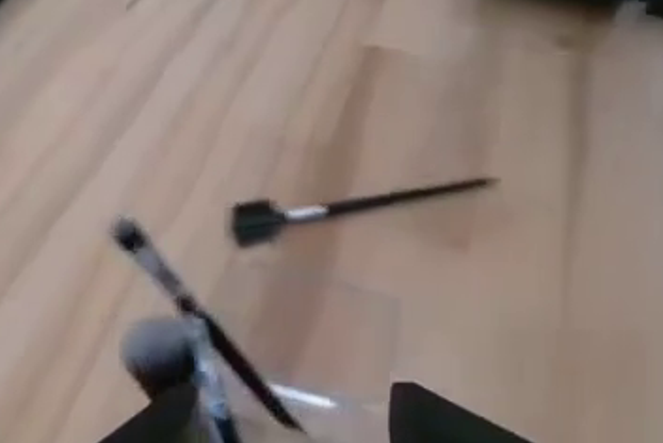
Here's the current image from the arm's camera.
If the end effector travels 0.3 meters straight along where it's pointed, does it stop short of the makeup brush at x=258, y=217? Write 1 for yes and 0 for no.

0

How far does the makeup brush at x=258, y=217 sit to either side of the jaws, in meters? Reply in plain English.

Compared with the fingertips, the makeup brush at x=258, y=217 sits off to the side by 0.003 meters left.

